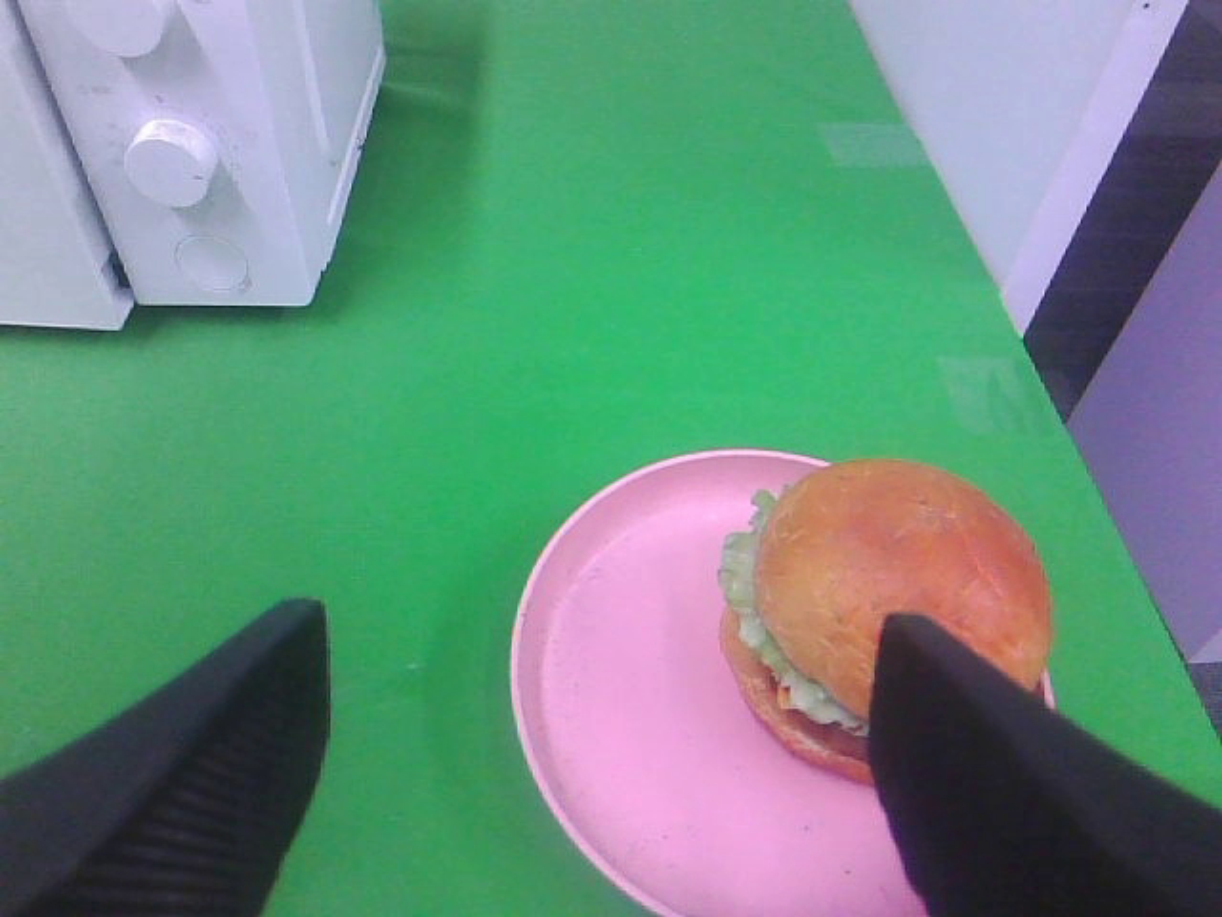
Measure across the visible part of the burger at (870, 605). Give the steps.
Physical size ≈ 11.7 cm
Edge pixels: (737, 682), (1017, 522)
Size in pixels = √((1017 − 737)² + (682 − 522)²) = 322 px
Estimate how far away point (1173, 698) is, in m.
0.374
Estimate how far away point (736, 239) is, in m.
0.567
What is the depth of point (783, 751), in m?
0.357
